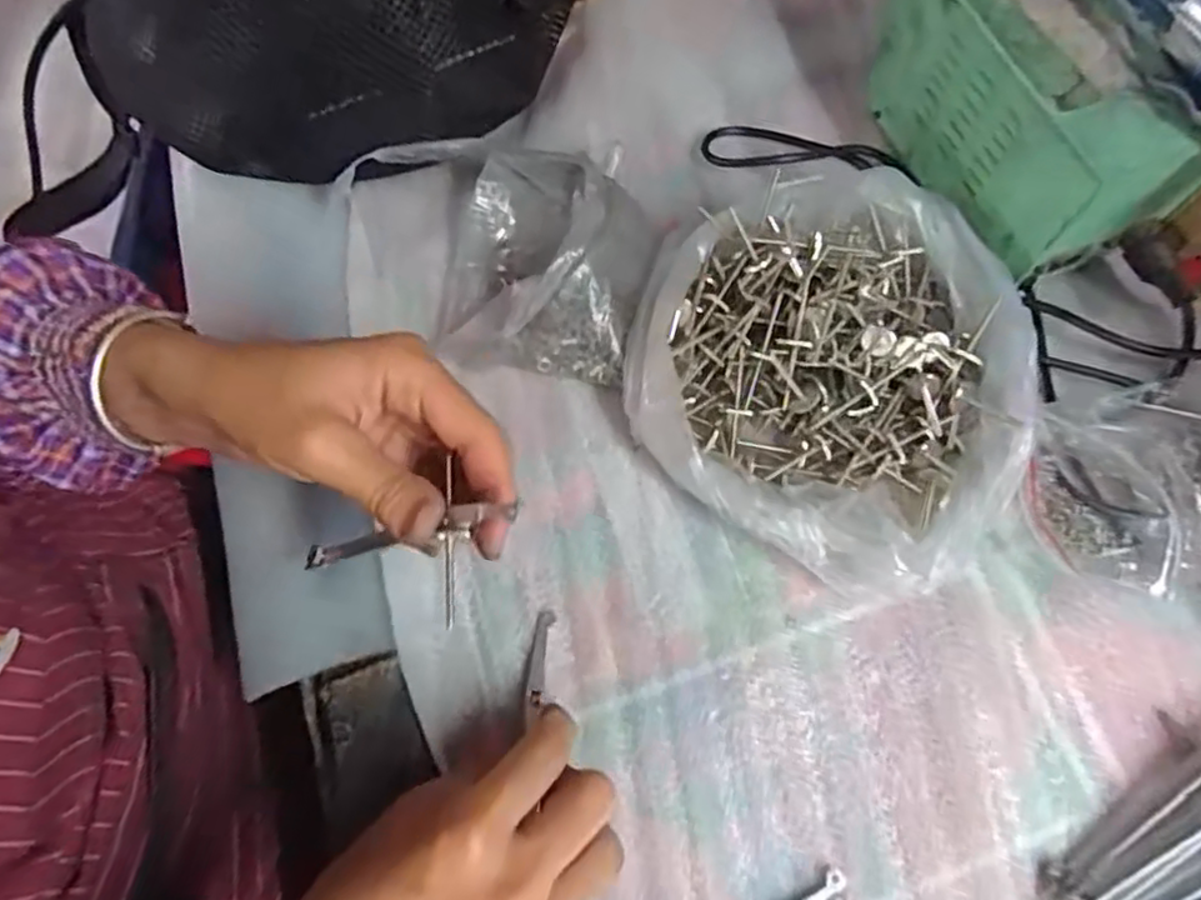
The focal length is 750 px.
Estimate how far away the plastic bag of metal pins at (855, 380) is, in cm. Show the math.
Opposite edges: (835, 171), (835, 585)
Physical size ~ 19.4 cm
Size in the image = 585 - 171 = 414 px
Distance = focal length * physical size / size in the image = 750 * 19.4 / 414 = 35.1 cm
